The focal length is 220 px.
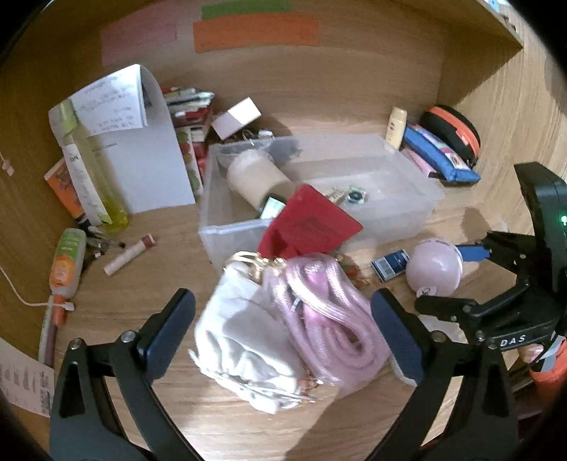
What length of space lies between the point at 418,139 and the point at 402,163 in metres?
0.170

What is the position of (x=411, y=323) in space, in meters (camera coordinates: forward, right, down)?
(0.072, 0.053, 0.039)

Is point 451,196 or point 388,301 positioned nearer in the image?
point 388,301

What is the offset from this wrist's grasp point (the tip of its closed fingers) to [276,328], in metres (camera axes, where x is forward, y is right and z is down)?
(0.018, -0.005, 0.038)

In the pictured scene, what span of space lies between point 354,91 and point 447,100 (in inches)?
9.74

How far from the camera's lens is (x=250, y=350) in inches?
5.31

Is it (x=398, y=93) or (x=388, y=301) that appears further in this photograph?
(x=398, y=93)

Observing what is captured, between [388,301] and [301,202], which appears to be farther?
[301,202]

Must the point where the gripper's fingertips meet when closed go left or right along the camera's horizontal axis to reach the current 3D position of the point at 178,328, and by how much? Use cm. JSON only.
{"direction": "left", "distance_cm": 4.7}

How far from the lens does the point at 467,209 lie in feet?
0.960

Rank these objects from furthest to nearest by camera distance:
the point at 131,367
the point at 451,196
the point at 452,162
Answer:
the point at 451,196, the point at 452,162, the point at 131,367

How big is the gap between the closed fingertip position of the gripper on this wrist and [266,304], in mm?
41

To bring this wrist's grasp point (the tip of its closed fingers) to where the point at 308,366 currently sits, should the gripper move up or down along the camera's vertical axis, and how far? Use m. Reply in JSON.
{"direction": "down", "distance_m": 0.061}

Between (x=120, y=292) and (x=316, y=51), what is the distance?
1.555 ft

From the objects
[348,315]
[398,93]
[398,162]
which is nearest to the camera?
[348,315]

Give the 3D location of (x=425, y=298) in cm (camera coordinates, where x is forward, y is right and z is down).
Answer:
(14.1, 11.3, 5.5)

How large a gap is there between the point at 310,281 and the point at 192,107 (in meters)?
0.248

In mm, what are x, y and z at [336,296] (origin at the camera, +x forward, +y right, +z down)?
(166, 42, 54)

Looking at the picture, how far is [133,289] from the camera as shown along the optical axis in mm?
204

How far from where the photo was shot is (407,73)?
323mm

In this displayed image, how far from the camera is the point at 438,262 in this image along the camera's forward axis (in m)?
0.164

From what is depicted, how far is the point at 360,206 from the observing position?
185 millimetres

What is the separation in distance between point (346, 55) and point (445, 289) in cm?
40.6

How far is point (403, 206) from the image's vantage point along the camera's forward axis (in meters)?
0.196

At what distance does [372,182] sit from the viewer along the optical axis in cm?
34.0

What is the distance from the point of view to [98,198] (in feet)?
0.719

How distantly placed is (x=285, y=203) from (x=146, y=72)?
0.682 feet
